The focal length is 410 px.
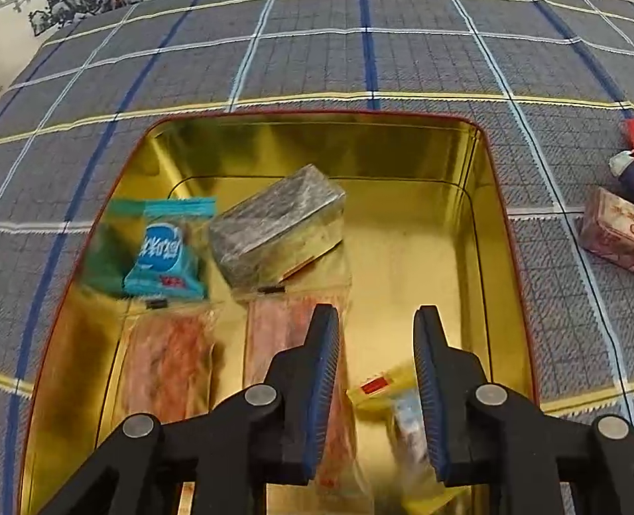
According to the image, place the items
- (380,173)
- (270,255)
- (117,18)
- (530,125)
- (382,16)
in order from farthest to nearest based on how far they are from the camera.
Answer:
1. (117,18)
2. (382,16)
3. (530,125)
4. (380,173)
5. (270,255)

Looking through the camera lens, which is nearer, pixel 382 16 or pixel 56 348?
pixel 56 348

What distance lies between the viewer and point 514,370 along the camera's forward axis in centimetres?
12.8

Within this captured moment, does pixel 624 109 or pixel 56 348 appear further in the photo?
pixel 624 109

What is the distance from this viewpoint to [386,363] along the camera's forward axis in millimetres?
172

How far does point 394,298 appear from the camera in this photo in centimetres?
18.8

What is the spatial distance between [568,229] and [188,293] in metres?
0.202

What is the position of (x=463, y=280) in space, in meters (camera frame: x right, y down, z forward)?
(0.070, 0.012, 0.188)

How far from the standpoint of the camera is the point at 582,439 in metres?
0.062

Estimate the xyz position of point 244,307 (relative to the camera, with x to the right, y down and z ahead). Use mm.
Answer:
(-35, 24, 194)

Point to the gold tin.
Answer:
(314, 135)

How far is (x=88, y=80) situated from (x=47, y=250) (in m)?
0.215

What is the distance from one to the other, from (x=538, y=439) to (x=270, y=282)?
143 millimetres

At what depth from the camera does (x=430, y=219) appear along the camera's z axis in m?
0.208

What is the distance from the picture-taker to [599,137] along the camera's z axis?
23.0cm

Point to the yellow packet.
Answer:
(397,417)

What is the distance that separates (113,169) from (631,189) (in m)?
0.332

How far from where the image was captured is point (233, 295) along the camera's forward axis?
18.6cm

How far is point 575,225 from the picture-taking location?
0.641 ft
